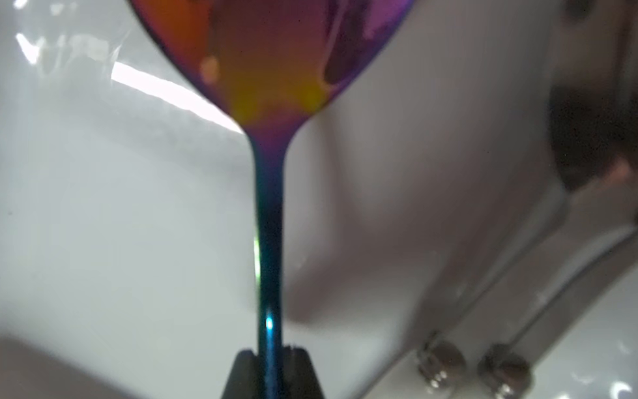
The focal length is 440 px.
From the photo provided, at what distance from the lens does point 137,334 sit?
122 millimetres

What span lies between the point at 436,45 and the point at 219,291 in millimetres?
72

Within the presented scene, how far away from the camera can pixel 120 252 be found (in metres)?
0.103

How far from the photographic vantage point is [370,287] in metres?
0.098

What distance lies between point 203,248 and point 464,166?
0.056 m

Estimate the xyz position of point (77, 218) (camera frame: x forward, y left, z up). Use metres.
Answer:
(0.098, 0.056, -0.004)

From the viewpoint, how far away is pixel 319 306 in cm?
10.3

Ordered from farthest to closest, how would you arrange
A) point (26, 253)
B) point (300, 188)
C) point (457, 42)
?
point (26, 253), point (300, 188), point (457, 42)

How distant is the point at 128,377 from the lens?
137 millimetres

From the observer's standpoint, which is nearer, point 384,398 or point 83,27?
point 83,27

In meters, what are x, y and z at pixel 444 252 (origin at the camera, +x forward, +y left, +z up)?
(0.089, -0.023, -0.009)

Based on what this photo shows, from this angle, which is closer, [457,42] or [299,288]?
[457,42]

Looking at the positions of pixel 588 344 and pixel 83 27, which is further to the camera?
pixel 588 344

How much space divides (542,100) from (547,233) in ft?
0.076

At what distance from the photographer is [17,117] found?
0.080 meters

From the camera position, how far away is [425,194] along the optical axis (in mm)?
82

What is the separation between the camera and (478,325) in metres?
0.092

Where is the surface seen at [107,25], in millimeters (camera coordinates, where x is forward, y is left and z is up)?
(67, 35, 27)

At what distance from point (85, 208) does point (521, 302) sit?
0.090 meters

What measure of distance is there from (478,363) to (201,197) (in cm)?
6.2

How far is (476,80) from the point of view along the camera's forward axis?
6.8 cm

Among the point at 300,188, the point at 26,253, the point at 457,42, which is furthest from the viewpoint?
the point at 26,253

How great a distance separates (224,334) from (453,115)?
3.05 inches
